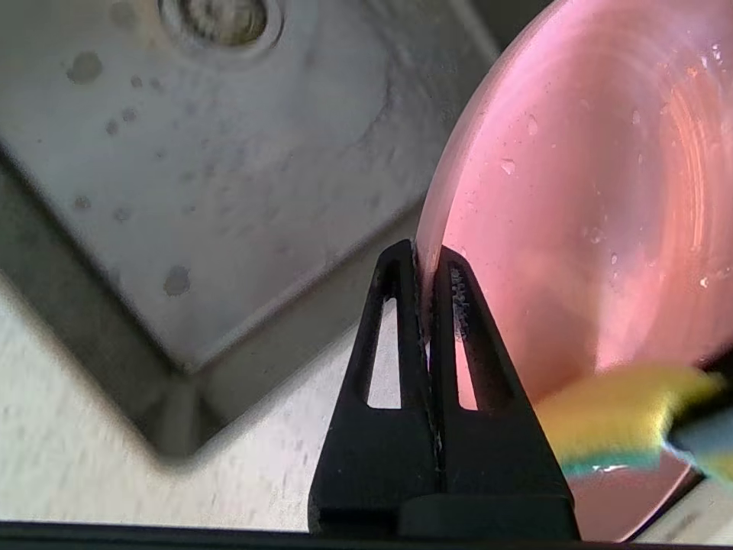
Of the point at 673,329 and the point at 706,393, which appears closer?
the point at 706,393

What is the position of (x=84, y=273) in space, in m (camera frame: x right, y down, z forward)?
(-0.233, -0.001, 0.408)

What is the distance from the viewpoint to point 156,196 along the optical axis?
0.46 meters

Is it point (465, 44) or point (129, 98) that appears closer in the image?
point (129, 98)

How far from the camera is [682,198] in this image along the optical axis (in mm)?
213

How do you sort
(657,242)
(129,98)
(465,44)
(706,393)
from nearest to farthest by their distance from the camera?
(706,393) → (657,242) → (129,98) → (465,44)

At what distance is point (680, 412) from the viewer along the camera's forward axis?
0.15 metres

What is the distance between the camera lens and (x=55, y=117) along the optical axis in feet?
1.42

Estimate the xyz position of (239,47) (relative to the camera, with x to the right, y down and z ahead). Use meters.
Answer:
(-0.126, -0.225, 0.493)

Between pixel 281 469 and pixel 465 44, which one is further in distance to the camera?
pixel 465 44

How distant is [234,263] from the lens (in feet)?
1.56

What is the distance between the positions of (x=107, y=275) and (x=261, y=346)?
0.487 feet

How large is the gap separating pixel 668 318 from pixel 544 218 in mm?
85

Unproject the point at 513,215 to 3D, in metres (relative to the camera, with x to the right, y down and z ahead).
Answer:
(0.052, -0.021, 0.176)

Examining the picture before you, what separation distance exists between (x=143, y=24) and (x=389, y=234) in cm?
30.6

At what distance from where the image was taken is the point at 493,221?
171 mm

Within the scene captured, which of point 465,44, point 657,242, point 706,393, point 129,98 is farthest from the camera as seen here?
point 465,44

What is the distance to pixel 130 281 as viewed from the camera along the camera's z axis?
0.44 m

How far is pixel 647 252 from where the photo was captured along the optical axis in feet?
0.70

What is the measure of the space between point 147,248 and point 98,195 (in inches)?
2.42

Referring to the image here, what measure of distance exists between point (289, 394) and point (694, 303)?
0.20 meters

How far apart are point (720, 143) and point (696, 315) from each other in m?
0.07

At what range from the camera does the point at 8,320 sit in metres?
0.23
